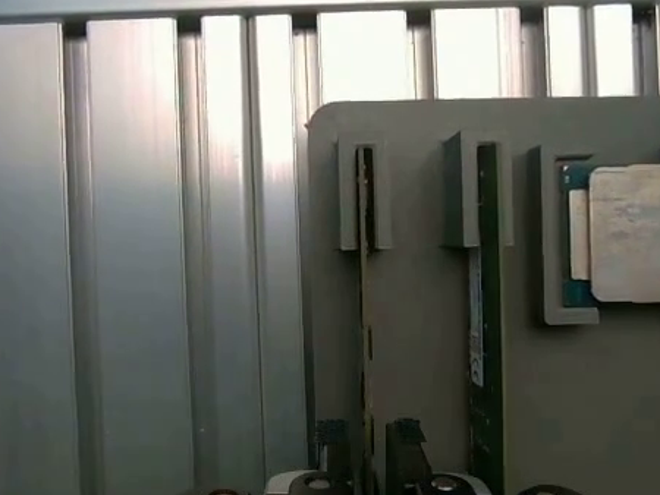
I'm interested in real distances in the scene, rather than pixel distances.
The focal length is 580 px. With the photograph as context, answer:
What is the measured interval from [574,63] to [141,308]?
0.569ft

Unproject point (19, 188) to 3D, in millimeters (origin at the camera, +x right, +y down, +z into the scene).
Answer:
(-108, -21, 198)

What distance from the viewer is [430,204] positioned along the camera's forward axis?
19.3 centimetres

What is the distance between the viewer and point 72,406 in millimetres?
199

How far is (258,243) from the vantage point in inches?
7.89

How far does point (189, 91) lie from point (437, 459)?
15.2 centimetres

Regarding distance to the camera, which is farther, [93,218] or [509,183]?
[93,218]

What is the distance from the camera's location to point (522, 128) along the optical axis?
7.63 inches

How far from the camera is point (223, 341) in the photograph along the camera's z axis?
20.0 centimetres

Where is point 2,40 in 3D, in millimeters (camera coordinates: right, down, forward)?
(-114, -72, 198)

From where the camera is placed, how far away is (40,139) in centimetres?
19.8

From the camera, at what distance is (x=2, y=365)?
0.651ft

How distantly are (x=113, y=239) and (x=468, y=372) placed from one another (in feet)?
0.424

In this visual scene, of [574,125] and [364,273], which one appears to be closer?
[364,273]

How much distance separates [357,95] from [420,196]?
4.2 cm

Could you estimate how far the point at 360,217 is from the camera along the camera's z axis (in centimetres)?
17.3
